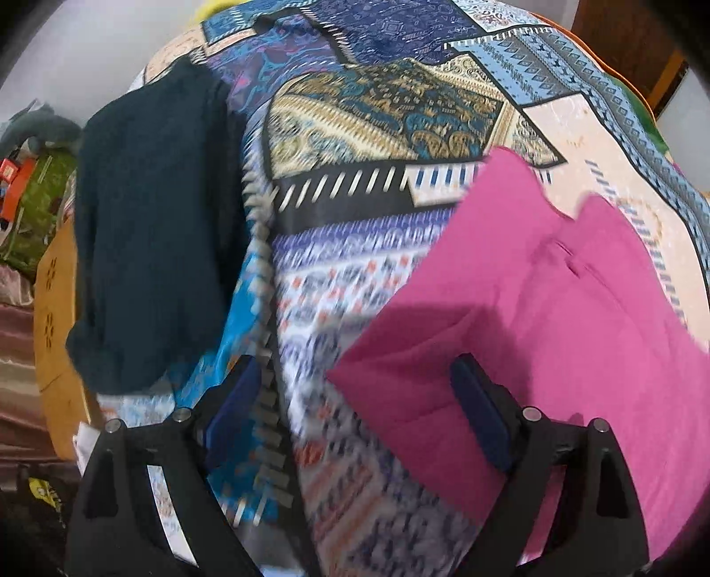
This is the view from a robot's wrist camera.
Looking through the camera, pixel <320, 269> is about 0.136m away.
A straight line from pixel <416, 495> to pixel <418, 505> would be 0.005m long.
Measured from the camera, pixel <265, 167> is 0.142m away.
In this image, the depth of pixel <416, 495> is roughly 0.086m.
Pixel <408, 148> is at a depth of 0.155m.
